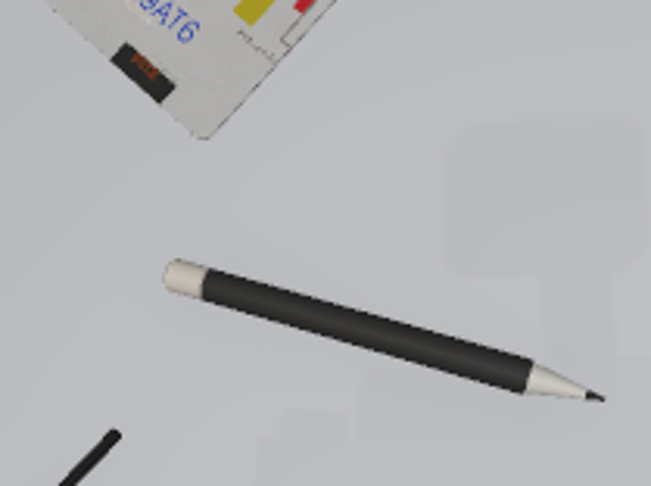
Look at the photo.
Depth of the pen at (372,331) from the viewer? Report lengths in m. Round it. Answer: That's 0.17 metres.
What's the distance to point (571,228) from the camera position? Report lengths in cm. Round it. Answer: Around 18 centimetres.
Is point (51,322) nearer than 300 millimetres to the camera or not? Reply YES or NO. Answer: YES.
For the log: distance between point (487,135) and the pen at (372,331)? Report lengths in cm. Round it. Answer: Somewhere around 6 centimetres.
